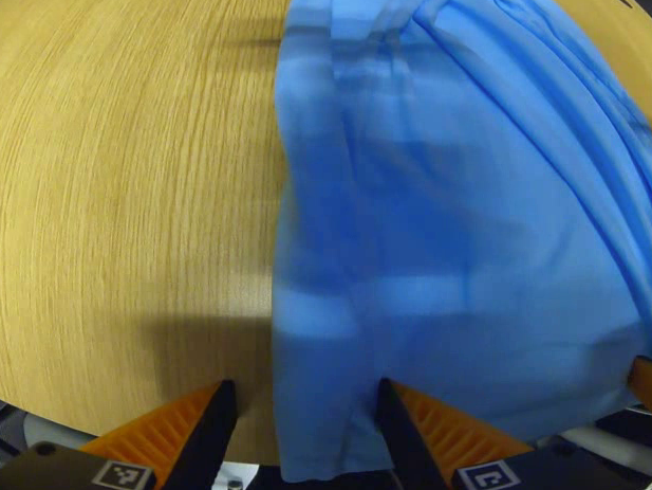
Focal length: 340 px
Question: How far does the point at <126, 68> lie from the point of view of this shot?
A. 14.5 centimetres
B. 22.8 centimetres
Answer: A.

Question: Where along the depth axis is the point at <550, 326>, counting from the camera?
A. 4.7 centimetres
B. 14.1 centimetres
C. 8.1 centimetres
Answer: B.

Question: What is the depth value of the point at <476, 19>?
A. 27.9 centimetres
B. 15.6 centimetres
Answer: B.

